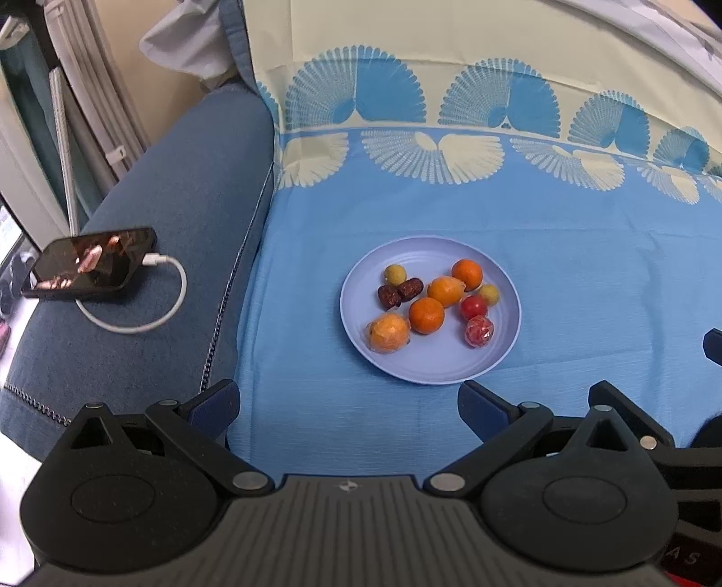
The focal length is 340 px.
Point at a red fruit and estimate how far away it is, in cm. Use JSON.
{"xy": [479, 328], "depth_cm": 32.3}
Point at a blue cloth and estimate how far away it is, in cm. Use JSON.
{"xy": [615, 274], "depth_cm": 36.8}
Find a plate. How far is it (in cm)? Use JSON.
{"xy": [440, 357], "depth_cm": 33.3}
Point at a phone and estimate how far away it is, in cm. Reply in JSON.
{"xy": [86, 266], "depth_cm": 22.7}
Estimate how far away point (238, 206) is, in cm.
41.0
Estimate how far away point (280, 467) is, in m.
0.27
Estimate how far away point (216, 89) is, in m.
0.56
